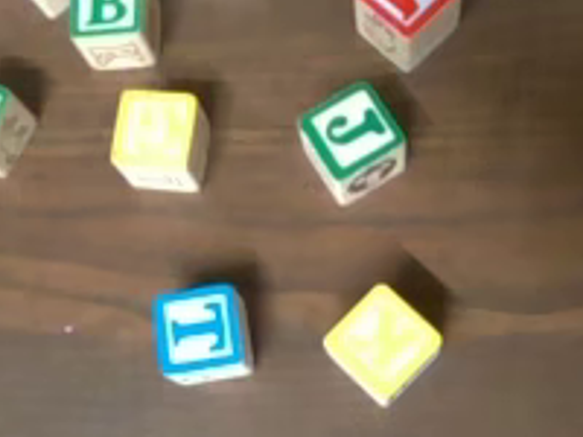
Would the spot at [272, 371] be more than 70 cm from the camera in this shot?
no

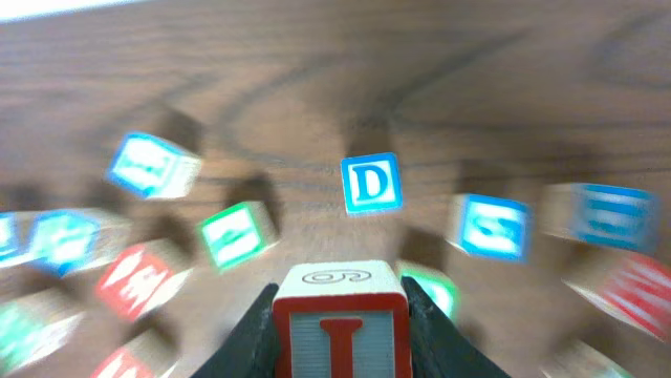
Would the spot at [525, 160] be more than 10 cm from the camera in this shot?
yes

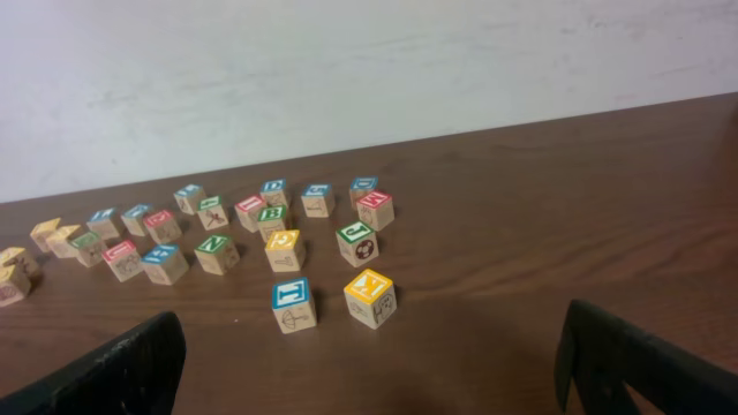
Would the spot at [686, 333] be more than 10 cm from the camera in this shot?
yes

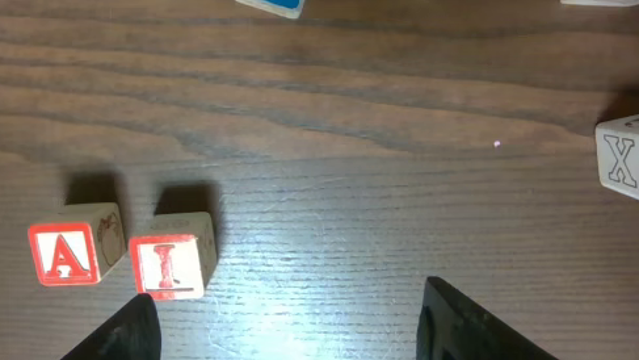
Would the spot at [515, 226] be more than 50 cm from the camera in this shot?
no

